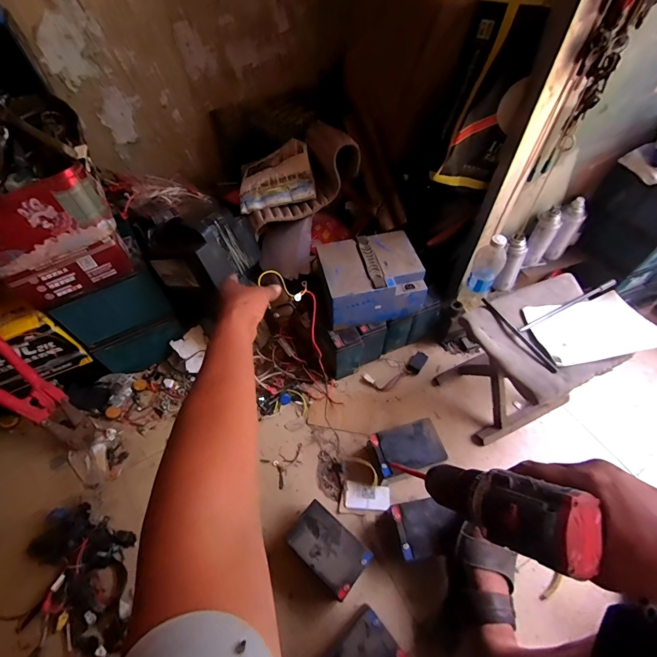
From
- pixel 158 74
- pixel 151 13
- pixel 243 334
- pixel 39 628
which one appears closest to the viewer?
pixel 243 334

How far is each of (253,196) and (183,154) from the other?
1.497 feet

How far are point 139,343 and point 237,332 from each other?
0.69 metres

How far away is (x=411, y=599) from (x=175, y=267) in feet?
2.79

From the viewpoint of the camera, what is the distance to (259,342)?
0.93 meters

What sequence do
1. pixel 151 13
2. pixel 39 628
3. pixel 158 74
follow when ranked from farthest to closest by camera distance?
pixel 158 74
pixel 151 13
pixel 39 628

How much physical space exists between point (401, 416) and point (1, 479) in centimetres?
105.1

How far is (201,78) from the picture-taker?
1052mm

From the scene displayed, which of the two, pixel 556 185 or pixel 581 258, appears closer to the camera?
pixel 556 185

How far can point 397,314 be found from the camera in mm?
871

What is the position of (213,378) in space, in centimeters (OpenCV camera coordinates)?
(-11.6, 5.0, 34.4)

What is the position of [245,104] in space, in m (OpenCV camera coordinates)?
(-0.277, -0.748, 1.148)

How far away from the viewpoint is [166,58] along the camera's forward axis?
98.5cm

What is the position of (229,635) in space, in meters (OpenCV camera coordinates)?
(-0.053, 0.164, 0.181)

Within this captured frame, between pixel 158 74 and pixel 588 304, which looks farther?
pixel 158 74

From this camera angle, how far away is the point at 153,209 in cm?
96.1

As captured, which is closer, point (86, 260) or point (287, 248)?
point (86, 260)

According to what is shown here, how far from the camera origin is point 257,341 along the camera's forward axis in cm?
93.3

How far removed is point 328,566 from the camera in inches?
25.53

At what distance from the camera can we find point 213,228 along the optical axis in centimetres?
71.1

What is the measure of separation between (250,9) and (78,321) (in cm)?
101.2

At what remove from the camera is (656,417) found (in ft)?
3.06

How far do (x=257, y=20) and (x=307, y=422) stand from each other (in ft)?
3.92
